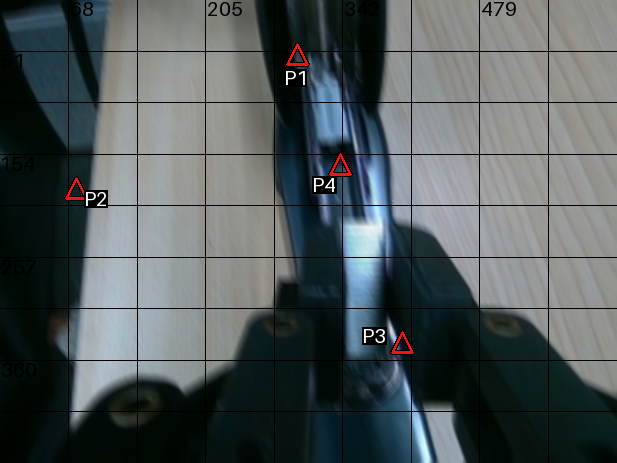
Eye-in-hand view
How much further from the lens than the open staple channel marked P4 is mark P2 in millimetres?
141
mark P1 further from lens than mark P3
Yes.
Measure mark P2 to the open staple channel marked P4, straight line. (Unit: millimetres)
226
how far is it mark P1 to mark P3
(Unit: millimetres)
131
